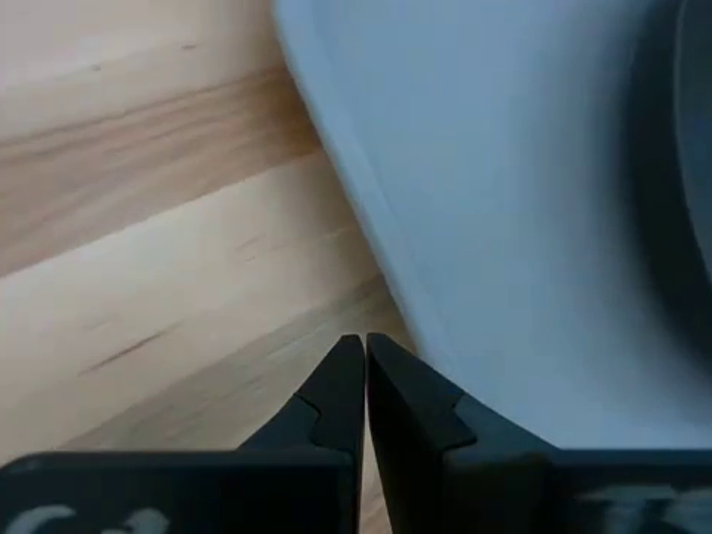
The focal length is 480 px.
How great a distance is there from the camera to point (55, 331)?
0.116 metres

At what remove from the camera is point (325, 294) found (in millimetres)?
150

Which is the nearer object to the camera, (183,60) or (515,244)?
(183,60)

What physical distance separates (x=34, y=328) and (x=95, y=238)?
0.089 feet

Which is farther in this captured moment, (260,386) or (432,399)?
(260,386)

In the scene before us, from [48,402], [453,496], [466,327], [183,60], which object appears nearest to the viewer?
[453,496]

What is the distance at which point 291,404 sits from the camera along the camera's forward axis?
0.071m

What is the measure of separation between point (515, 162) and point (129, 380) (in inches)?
5.86

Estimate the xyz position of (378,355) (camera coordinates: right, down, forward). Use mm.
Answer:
(4, 17, 93)

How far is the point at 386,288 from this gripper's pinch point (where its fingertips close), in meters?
0.052

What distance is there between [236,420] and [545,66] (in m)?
0.171

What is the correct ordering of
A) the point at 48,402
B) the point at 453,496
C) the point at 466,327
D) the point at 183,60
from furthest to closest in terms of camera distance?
the point at 466,327
the point at 183,60
the point at 48,402
the point at 453,496

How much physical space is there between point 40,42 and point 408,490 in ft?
0.454

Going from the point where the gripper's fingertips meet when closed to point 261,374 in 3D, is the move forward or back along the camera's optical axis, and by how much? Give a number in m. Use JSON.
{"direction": "forward", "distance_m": 0.029}

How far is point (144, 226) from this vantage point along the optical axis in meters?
0.128

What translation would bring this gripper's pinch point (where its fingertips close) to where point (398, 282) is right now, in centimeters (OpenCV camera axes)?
(1.1, -1.5, 4.3)

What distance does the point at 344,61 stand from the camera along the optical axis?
0.508ft

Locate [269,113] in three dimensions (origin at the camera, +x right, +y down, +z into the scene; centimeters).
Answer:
(-2.7, -4.7, 14.7)

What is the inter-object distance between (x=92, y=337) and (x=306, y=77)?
95 millimetres

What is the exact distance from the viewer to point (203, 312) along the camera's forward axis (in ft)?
0.436

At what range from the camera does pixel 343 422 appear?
6.6cm

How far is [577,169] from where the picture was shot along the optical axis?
0.192 m

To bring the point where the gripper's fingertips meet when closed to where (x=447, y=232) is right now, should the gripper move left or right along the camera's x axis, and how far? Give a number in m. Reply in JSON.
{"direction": "right", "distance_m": 0.029}

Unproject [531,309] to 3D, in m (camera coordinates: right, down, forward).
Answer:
(0.064, 0.016, 0.180)

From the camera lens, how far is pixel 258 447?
58mm

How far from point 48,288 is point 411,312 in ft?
0.337
